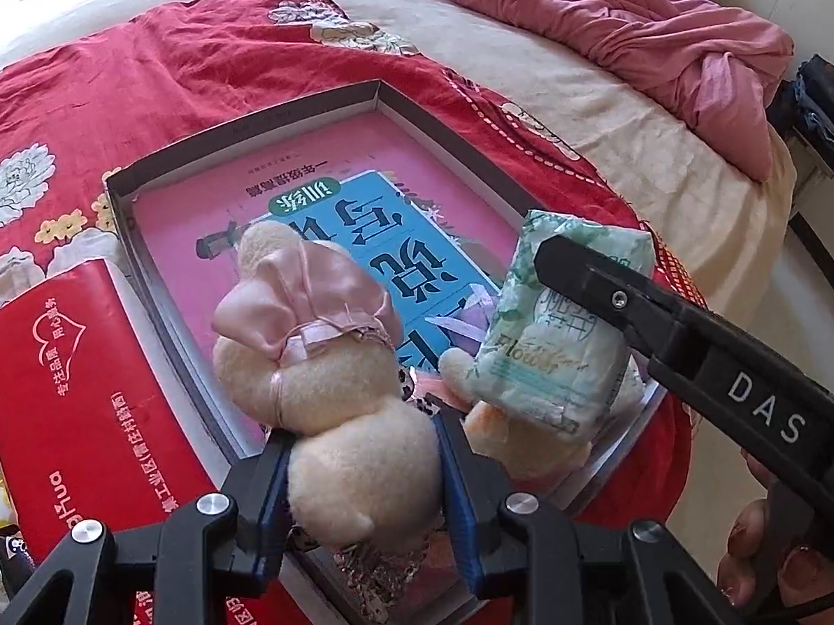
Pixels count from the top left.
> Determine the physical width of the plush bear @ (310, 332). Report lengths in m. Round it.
I'd estimate 0.04m.
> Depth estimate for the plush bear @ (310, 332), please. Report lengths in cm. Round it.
Depth: 11cm.
